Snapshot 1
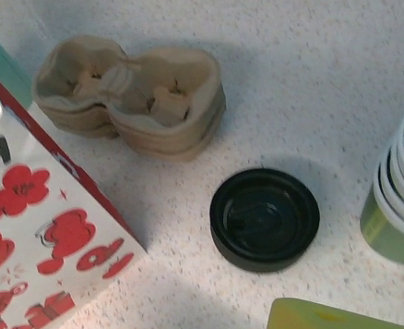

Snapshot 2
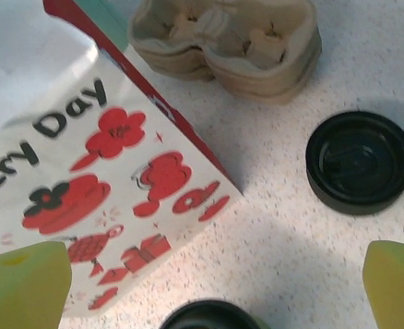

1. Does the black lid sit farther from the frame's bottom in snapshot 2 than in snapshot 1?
Yes.
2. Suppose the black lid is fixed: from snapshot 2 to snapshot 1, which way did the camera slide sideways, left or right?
Right.
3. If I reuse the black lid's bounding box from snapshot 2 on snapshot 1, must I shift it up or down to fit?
Down.
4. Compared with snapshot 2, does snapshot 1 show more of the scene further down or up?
Up.
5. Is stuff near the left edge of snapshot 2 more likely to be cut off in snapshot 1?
Yes.
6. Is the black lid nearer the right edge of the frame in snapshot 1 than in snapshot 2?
No.
